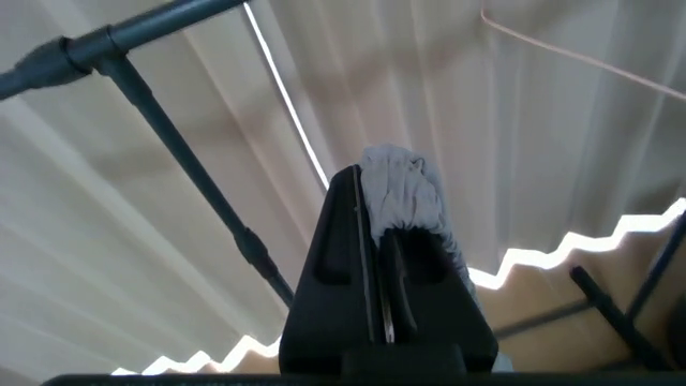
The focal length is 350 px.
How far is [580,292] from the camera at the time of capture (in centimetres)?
107.2

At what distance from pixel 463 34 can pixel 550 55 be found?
0.667ft

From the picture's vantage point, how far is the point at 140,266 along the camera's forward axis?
2.936 ft

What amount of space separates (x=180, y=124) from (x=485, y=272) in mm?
1008

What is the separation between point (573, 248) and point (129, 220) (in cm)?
130.4

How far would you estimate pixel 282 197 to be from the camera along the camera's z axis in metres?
0.834

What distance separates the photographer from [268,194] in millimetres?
817

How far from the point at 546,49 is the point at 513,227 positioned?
1.817 ft

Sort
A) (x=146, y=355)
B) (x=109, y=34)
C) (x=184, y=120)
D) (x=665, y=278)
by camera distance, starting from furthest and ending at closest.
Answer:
(x=146, y=355) → (x=665, y=278) → (x=184, y=120) → (x=109, y=34)

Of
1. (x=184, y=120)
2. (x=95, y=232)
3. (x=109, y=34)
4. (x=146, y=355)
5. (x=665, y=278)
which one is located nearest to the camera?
(x=109, y=34)

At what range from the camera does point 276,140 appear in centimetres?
70.4

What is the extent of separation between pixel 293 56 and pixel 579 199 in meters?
0.912

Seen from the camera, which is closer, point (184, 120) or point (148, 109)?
point (148, 109)

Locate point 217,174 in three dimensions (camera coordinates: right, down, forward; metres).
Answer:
(-0.259, -0.039, 0.733)

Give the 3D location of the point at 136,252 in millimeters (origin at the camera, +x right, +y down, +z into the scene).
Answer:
(-507, 149, 864)

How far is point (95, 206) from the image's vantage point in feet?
2.462

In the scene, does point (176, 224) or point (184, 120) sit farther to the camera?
point (176, 224)

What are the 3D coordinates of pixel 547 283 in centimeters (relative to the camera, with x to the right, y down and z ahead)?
(66.8, 29.3, 112.0)

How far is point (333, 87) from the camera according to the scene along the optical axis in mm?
662

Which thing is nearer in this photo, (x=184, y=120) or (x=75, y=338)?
(x=184, y=120)

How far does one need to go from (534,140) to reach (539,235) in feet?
1.283

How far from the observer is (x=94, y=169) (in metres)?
0.667

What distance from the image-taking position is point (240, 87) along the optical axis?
62.3 centimetres
